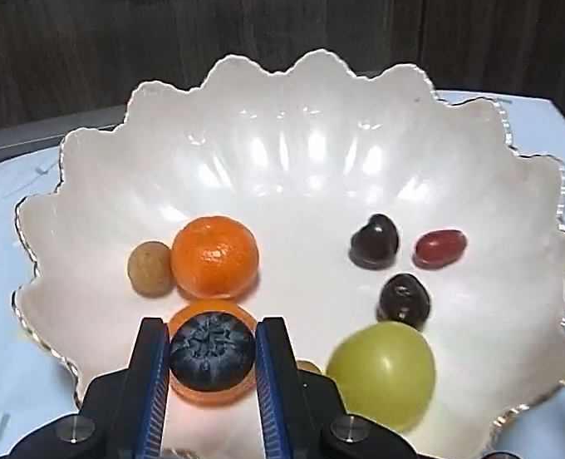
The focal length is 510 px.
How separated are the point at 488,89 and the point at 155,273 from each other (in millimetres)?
543

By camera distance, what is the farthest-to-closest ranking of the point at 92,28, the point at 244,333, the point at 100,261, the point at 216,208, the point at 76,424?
1. the point at 92,28
2. the point at 216,208
3. the point at 100,261
4. the point at 244,333
5. the point at 76,424

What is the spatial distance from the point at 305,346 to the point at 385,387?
66 mm

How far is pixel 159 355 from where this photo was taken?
0.10m

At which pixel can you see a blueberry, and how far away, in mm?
(209, 348), 117 mm

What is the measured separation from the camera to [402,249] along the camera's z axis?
300 millimetres

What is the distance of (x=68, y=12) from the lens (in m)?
0.43

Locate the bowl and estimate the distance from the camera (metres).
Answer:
(533, 213), 0.259 metres

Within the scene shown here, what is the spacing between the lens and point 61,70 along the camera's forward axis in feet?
1.54

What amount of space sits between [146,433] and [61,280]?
0.17 meters

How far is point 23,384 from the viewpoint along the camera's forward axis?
0.23 m

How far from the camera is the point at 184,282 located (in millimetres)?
254

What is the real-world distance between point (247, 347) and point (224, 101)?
0.792 feet

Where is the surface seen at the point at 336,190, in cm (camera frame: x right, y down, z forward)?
(3.5, -2.5, 33.4)

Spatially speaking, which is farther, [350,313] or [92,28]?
[92,28]

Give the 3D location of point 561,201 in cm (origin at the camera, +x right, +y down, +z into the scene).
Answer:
(14.9, -1.3, 24.2)

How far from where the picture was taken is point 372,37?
536mm

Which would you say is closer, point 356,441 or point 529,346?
point 356,441

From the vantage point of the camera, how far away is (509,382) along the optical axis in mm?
201
